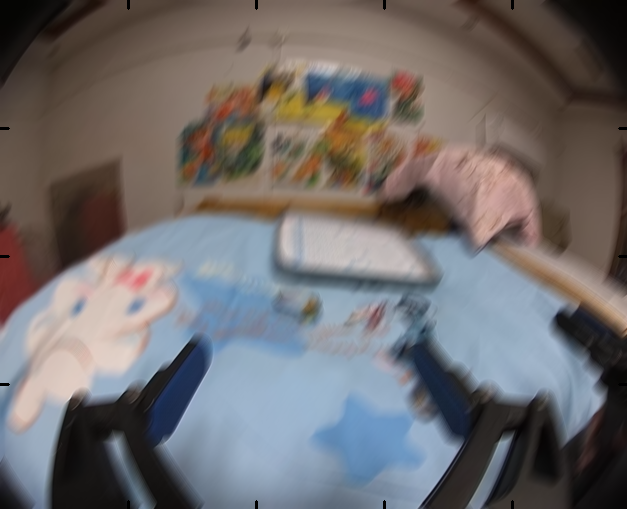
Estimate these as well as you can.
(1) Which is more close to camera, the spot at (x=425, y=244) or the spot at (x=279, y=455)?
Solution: The spot at (x=279, y=455)
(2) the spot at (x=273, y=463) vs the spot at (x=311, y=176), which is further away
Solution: The spot at (x=311, y=176)
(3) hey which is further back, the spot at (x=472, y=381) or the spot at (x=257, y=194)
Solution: The spot at (x=257, y=194)
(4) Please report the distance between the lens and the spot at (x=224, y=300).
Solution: 0.331 meters
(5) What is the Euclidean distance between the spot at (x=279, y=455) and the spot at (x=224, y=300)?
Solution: 0.231 meters
